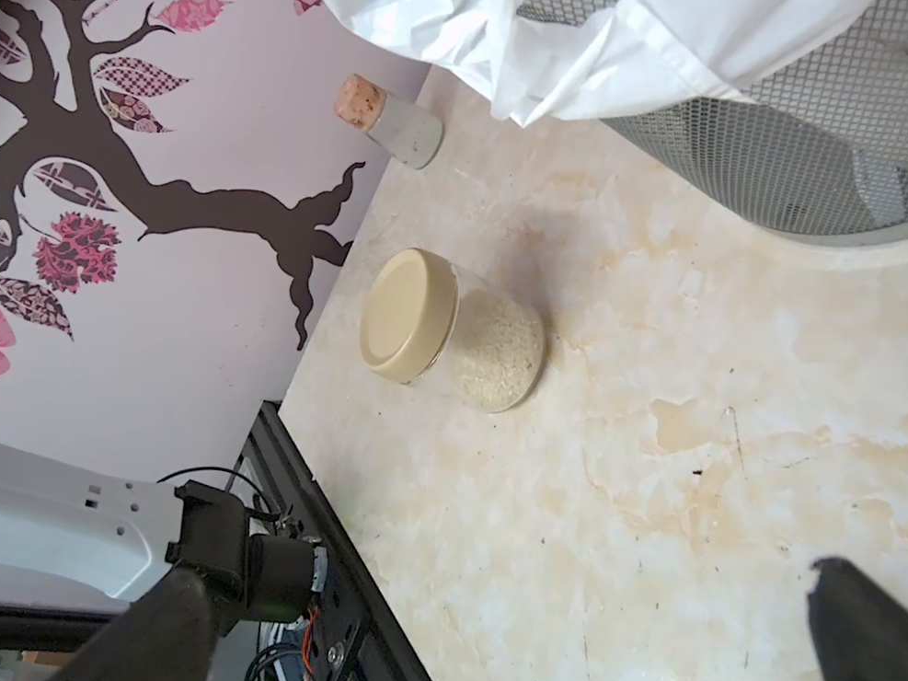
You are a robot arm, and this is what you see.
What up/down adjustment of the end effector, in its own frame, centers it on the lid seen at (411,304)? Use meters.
down by 0.117 m

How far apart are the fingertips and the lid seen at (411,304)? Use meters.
0.307 m

